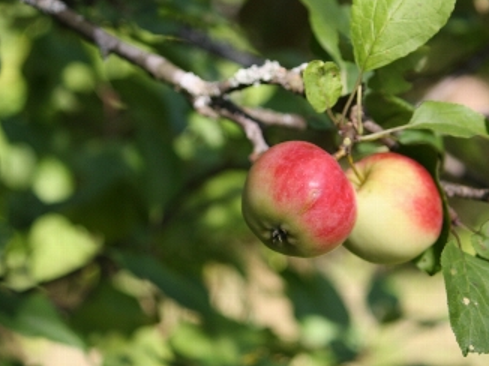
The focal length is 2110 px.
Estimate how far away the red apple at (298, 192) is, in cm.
91.2
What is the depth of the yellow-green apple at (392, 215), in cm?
94.2
